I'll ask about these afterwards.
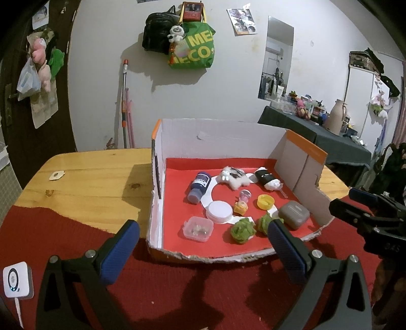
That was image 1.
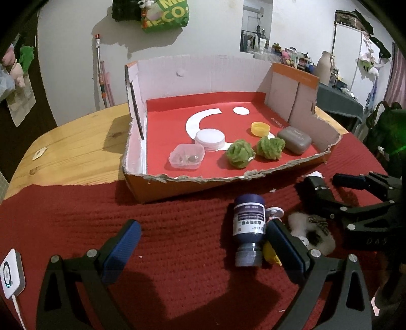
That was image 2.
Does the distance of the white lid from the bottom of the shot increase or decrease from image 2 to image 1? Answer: Decrease
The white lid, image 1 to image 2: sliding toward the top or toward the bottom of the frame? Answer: Toward the top
